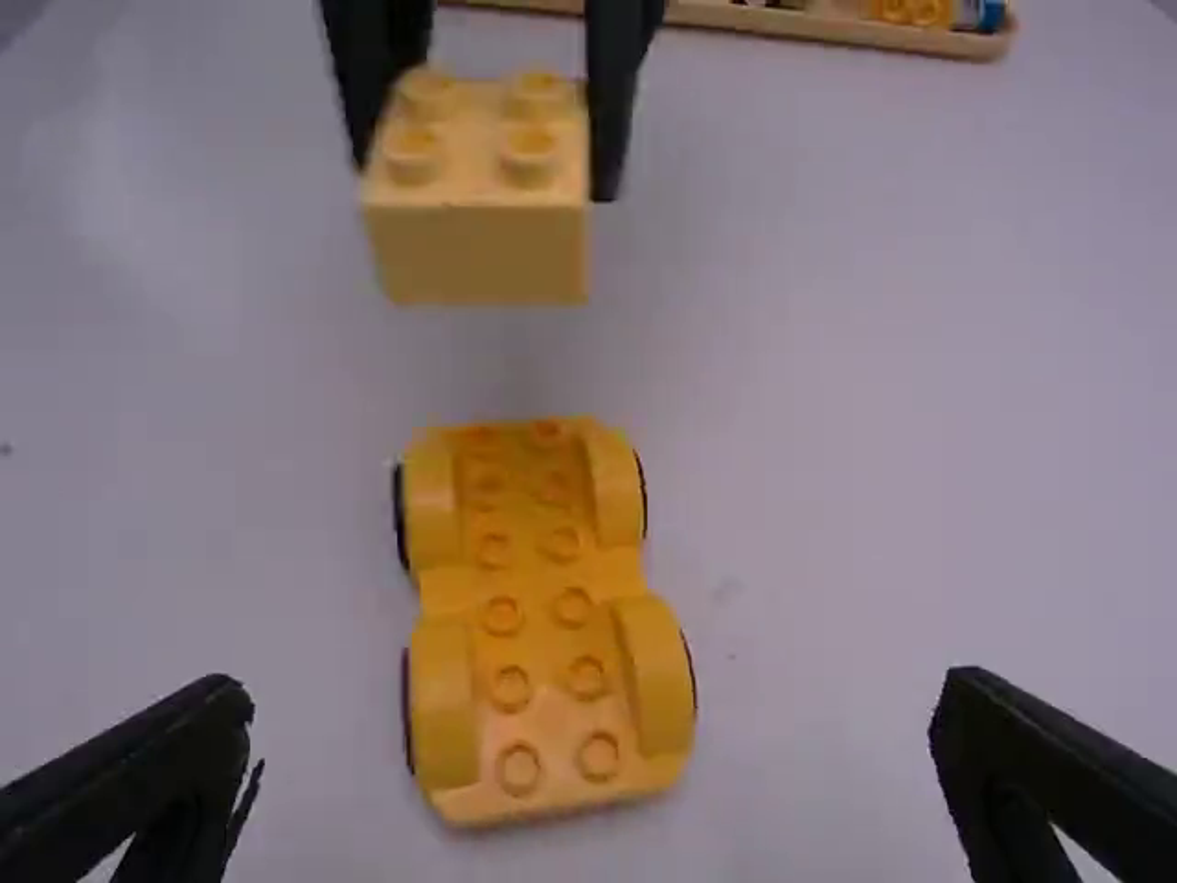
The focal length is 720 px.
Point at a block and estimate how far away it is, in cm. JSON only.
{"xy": [480, 249], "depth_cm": 10.4}
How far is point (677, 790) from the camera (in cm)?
16.0
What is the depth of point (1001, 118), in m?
0.370
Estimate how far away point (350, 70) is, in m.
0.108
